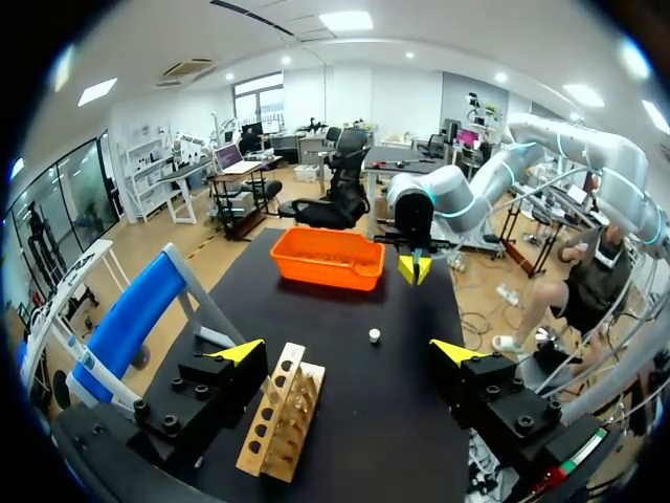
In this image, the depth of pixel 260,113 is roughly 4.5 m.
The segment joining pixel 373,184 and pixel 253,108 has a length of 5.1 m.
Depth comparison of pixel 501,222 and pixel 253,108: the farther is pixel 253,108.
